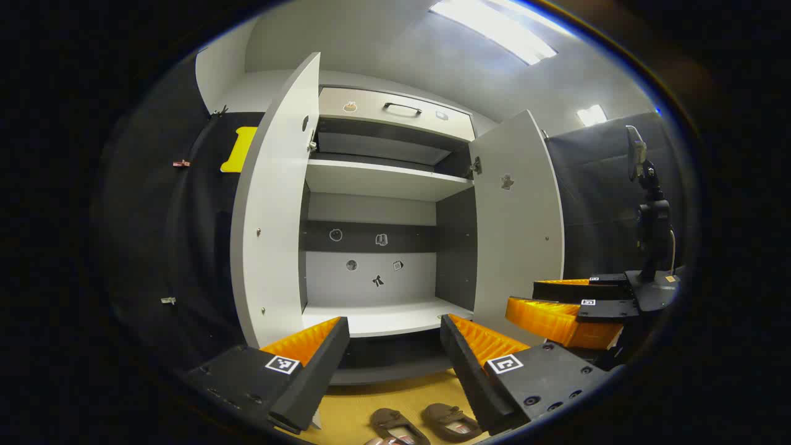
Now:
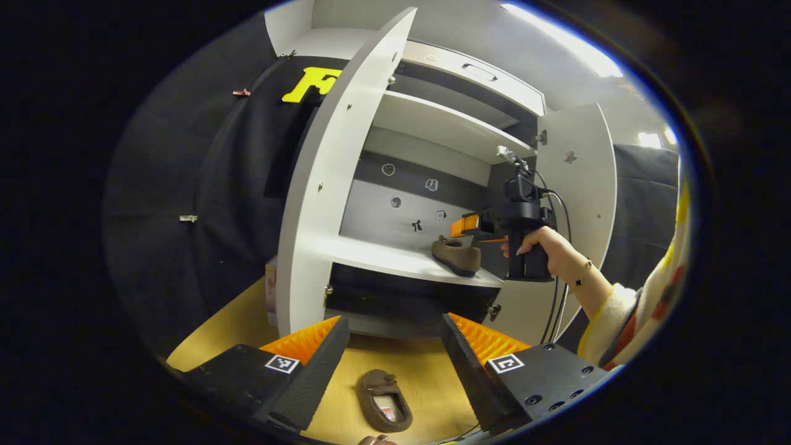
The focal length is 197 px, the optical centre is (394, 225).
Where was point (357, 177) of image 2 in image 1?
[307, 248]
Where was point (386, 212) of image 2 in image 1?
[345, 277]
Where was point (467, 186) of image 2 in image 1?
[416, 231]
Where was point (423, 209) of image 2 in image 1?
[380, 264]
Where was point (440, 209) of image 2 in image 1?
[396, 260]
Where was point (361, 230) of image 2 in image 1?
[326, 299]
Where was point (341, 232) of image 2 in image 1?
[307, 304]
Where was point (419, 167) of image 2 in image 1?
[364, 224]
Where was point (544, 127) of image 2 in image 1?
[477, 153]
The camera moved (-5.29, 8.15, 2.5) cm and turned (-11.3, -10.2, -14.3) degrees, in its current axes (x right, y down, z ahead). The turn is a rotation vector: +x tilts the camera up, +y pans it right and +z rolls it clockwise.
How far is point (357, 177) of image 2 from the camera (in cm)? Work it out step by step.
Match in image 1: (307, 248)
Lens distortion: too large to triangulate
Depth: about 64.6 cm
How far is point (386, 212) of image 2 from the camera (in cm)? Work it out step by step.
Match in image 1: (345, 277)
Lens distortion: too large to triangulate
Depth: about 68.2 cm
